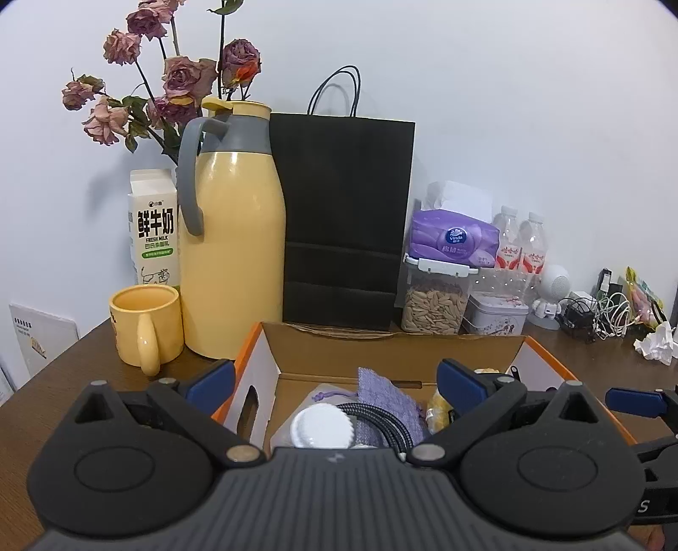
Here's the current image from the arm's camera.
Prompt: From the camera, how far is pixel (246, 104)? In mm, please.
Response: 313 mm

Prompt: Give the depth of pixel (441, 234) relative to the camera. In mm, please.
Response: 445 mm

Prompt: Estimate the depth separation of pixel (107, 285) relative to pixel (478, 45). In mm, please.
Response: 167 mm

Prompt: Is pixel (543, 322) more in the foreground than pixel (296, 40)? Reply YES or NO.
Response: NO

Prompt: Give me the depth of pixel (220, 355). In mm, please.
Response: 367 mm

